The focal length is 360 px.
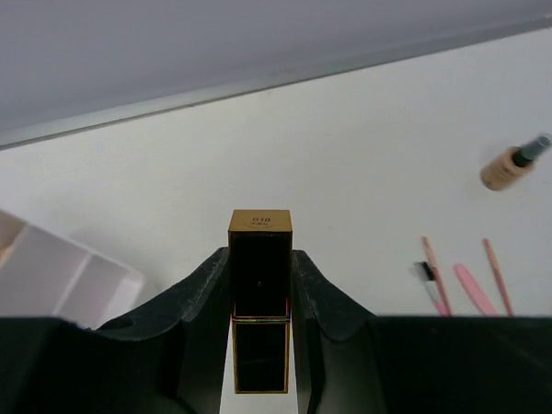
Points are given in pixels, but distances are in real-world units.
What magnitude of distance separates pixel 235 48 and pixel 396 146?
0.248 meters

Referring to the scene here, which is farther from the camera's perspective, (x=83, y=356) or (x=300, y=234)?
(x=300, y=234)

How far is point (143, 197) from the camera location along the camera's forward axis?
0.435 m

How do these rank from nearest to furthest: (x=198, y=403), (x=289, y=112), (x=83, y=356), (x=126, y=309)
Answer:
1. (x=83, y=356)
2. (x=198, y=403)
3. (x=126, y=309)
4. (x=289, y=112)

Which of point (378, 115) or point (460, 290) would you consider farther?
point (378, 115)

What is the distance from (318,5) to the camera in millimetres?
445

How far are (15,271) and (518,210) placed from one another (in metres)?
0.553

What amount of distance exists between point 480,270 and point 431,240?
65mm

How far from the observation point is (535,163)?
1.583 ft

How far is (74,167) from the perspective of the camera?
0.445m

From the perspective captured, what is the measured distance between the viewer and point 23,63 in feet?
1.286

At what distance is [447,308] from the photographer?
1.320 ft

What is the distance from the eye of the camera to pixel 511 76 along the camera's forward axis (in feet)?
1.764

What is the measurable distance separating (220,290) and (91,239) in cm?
36.2

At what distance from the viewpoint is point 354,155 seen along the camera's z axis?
472mm

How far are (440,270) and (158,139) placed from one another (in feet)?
1.260

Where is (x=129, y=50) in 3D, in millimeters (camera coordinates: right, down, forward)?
(-171, -182, 419)

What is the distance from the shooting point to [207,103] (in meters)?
0.492

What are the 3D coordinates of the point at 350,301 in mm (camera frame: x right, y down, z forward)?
(19, 24, 91)

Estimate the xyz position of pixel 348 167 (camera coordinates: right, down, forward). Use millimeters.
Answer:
(93, -50, 464)

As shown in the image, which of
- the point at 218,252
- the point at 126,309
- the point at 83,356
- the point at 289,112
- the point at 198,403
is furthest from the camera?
the point at 289,112

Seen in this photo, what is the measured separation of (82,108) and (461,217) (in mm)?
510

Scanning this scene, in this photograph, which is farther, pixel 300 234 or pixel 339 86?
pixel 339 86
